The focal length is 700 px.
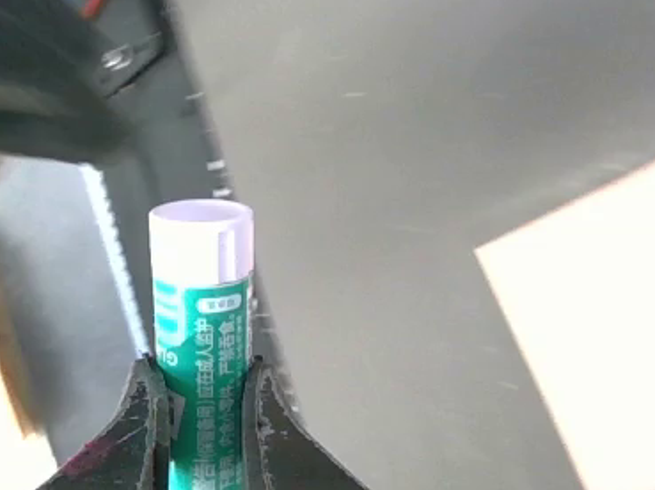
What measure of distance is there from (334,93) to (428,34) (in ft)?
0.185

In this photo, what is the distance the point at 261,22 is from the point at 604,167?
0.634 ft

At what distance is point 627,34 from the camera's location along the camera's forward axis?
27.2 centimetres

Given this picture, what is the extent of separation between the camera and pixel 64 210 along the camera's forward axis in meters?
0.518

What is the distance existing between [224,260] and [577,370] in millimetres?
213

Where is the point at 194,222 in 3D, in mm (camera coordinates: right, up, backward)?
(-24, 4, -124)

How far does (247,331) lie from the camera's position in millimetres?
136

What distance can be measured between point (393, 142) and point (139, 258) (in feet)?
0.694

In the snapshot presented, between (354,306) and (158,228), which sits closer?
(158,228)

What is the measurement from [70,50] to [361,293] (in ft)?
0.818

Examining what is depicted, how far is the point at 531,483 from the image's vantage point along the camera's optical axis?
0.315 meters

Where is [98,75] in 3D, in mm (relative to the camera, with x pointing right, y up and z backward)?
(-44, 33, -131)

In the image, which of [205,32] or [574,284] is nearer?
[574,284]

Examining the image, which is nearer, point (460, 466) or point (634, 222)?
point (634, 222)

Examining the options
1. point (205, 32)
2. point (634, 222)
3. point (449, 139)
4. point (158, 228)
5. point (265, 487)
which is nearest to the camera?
point (265, 487)

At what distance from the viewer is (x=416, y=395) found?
1.139 ft

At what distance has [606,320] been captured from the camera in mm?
287

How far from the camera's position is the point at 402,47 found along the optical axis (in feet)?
1.080

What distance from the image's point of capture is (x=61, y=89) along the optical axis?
127mm

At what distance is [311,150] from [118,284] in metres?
0.198

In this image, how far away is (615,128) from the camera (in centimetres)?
27.8

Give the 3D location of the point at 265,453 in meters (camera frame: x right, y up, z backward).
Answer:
(-0.009, -0.030, -0.098)

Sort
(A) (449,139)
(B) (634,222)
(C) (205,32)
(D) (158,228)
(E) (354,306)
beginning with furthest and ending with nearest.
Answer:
(C) (205,32)
(E) (354,306)
(A) (449,139)
(B) (634,222)
(D) (158,228)
